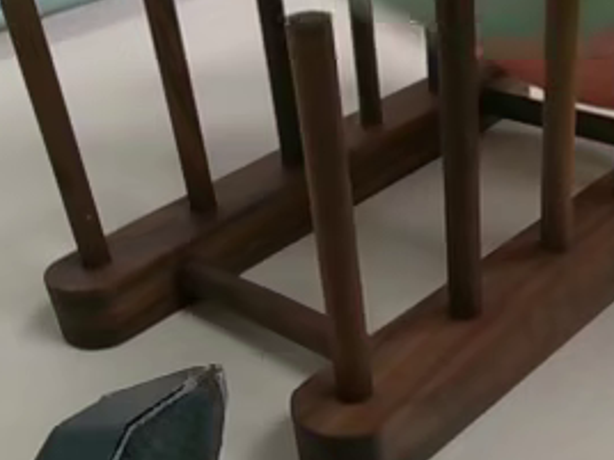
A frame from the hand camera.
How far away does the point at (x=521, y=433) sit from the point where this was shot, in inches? 8.0 inches.
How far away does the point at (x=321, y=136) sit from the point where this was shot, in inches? 6.3 inches.
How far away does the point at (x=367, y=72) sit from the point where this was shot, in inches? 12.3 inches.
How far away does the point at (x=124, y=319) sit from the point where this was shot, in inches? 9.7 inches.
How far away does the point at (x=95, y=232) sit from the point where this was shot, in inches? 9.8 inches.
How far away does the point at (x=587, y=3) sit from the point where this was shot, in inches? 8.6 inches.
